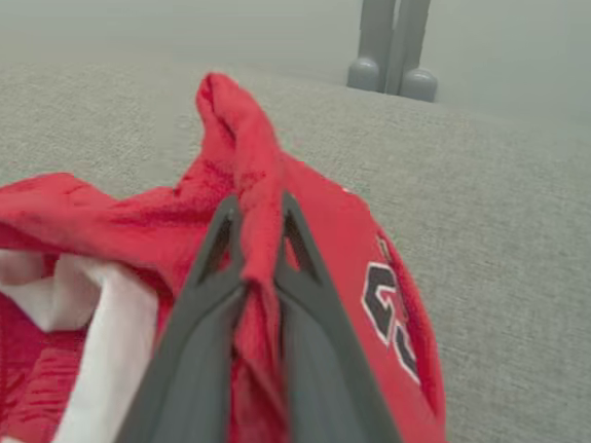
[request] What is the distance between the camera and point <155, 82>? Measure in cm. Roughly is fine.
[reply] 34 centimetres.
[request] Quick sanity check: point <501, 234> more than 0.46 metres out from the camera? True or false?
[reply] False.
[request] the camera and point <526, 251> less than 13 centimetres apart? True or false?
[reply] False.
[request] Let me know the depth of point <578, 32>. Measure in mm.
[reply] 515 millimetres.
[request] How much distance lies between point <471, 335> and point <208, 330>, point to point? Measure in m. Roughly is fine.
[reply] 0.15 metres.
